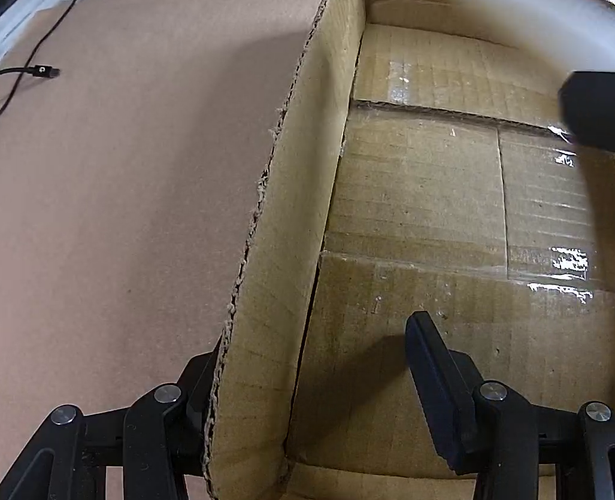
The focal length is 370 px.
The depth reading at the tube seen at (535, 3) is 15.4 cm.
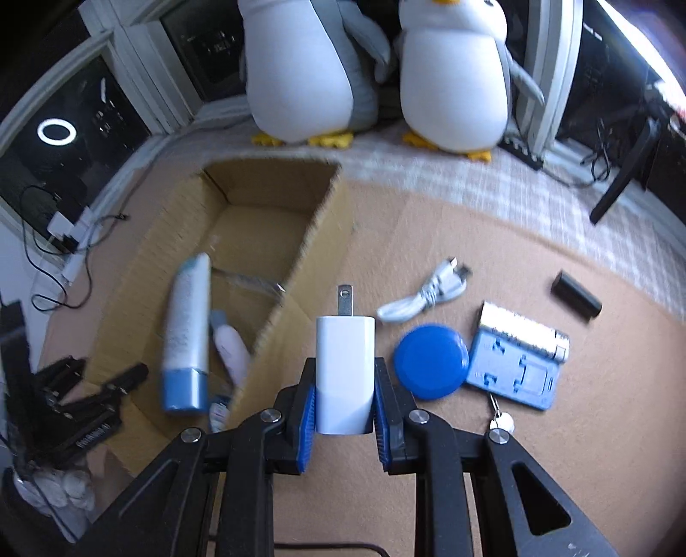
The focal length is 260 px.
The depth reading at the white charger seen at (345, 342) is 9.6 cm.
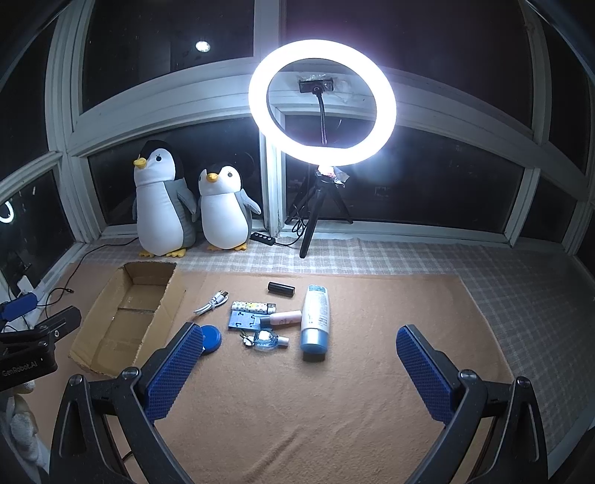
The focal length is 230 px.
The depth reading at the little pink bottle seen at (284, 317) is 37.5 cm.
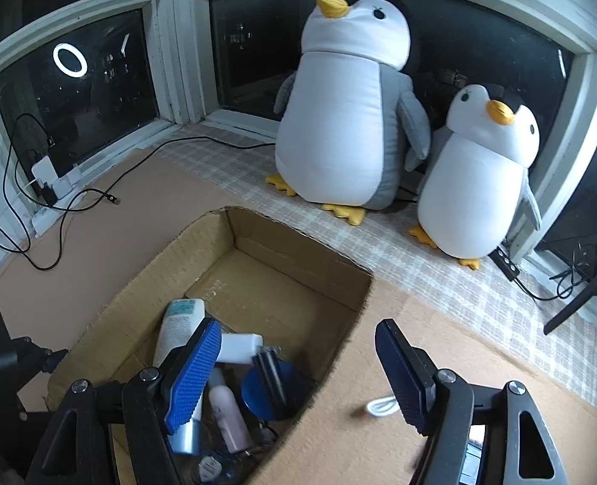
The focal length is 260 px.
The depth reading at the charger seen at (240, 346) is 17.8 cm.
